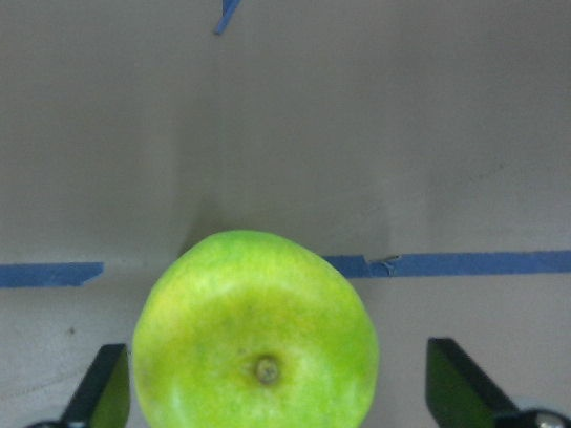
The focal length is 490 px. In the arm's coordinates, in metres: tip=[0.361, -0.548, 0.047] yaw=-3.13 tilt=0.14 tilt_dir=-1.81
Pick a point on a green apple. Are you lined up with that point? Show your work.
Green apple: at (256, 335)
Going straight down, the gripper lands at: (273, 351)
Gap right in the picture ≈ -0.005 m
Gap up in the picture ≈ 0.007 m
Picture right, in the arm's axes = (cos(yaw), sin(yaw)) = (cos(-3.13), sin(-3.13)) = (-1.000, -0.012)
Picture up, in the arm's axes = (-sin(yaw), cos(yaw)) = (0.012, -1.000)
Move = gap right · picture right + gap up · picture up = -0.005 · (-1.000, -0.012) + 0.007 · (0.012, -1.000) = (0.005, -0.007) m
Target = tip + move = (0.361, -0.548) + (0.005, -0.007) = (0.366, -0.555) m
Distance to move = √(0.005² + (-0.007)²) = 0.009 m
Lined up (within 0.02 m)? 0.009 < 0.02, so yes
